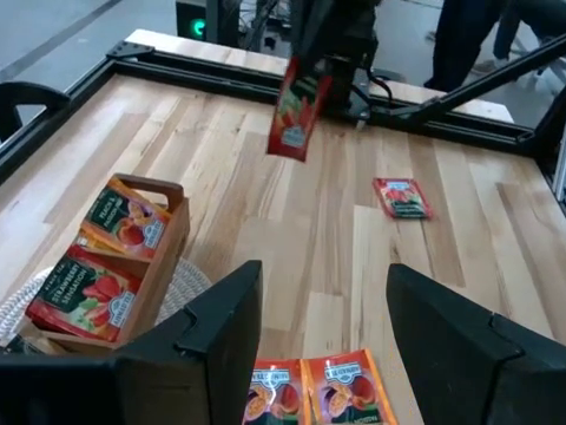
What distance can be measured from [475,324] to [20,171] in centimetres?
52.6

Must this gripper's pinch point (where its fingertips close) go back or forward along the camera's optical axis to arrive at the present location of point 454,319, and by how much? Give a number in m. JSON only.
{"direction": "back", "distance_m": 0.037}

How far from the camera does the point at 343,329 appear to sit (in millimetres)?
367

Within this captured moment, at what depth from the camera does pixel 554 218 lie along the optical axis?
1.730ft

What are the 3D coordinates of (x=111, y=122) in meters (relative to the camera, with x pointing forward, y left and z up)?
(0.550, 0.242, 0.128)

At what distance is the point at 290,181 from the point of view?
0.512 m

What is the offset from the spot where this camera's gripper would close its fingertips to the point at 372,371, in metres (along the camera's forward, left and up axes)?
(0.228, -0.065, -0.122)

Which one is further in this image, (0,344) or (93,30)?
(93,30)

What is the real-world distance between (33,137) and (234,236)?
288 millimetres

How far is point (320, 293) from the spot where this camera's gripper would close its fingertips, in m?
0.292

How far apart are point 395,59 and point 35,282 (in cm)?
276.7

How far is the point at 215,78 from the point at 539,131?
21.49 inches

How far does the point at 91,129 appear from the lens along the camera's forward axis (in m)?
0.533

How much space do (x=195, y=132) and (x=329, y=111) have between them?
8.64 inches

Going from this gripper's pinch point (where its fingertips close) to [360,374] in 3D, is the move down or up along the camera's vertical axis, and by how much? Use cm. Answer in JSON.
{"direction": "down", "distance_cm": 12.3}

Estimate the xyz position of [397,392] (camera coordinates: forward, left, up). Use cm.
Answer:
(33.0, -10.2, -15.9)

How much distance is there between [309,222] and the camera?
46.3cm

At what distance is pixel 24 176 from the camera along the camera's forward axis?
454mm

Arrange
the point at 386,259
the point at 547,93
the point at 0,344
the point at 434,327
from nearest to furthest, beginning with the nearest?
the point at 434,327
the point at 0,344
the point at 386,259
the point at 547,93

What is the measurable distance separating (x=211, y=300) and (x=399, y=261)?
1.276 ft

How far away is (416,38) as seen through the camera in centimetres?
300.3

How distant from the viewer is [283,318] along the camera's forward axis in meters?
0.369

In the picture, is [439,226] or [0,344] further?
[439,226]

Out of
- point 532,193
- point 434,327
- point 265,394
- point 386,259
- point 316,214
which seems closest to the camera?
point 434,327

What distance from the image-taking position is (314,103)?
28.6 centimetres

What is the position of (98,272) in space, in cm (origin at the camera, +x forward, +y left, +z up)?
(32.1, 15.3, -5.0)

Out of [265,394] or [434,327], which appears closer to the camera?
[434,327]
